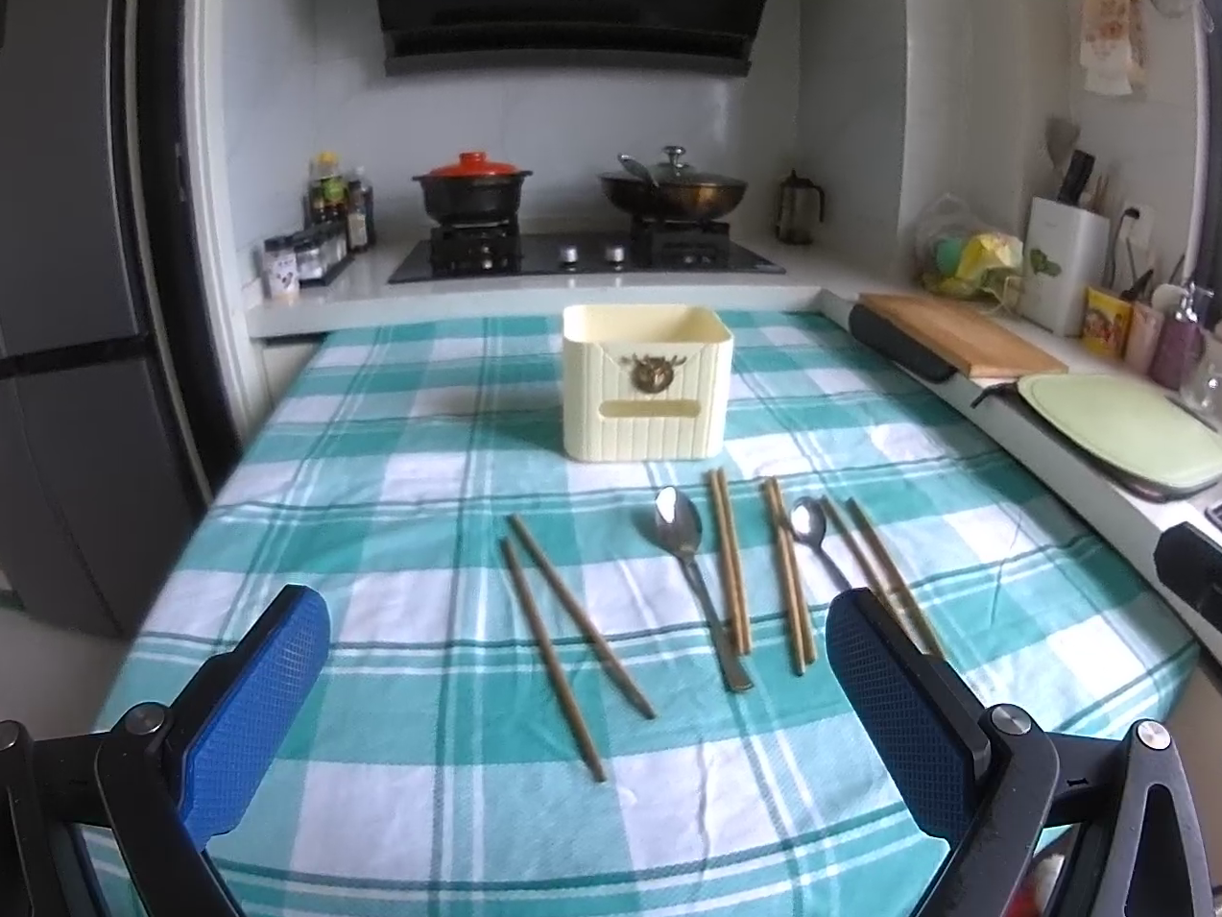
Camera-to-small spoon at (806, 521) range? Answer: around 47.1 centimetres
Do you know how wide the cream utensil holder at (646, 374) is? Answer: around 15.8 centimetres
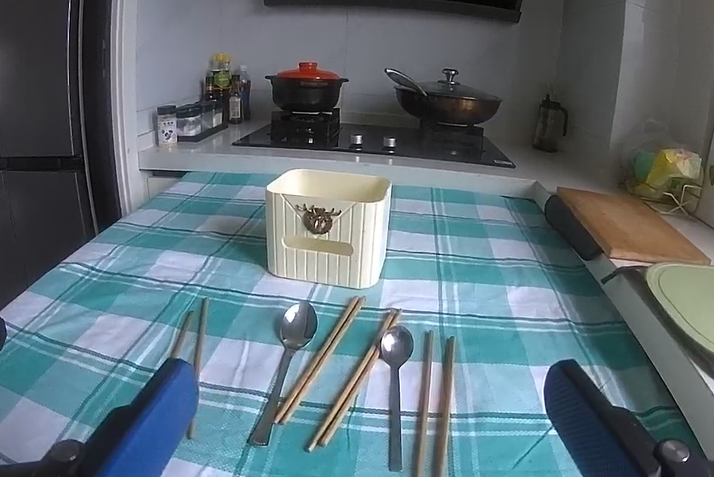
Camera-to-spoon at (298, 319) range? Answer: around 46.8 centimetres
